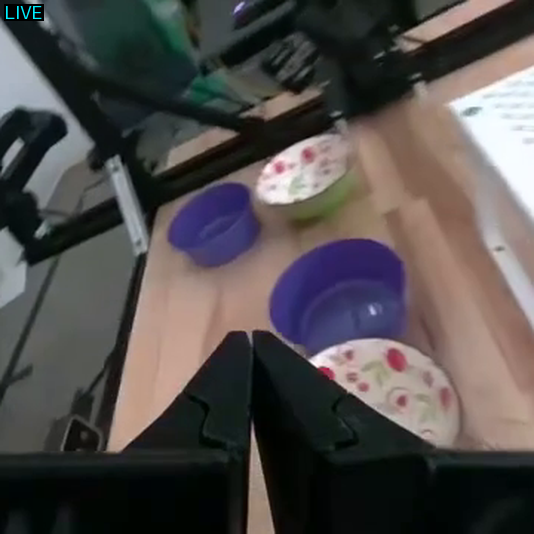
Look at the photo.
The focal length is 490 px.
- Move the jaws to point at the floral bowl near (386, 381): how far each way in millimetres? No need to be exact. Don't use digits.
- Right one hundred twenty-one millimetres; down one hundred forty-four millimetres
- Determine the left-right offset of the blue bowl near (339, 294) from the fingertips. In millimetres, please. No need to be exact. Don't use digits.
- Right one hundred fifteen millimetres
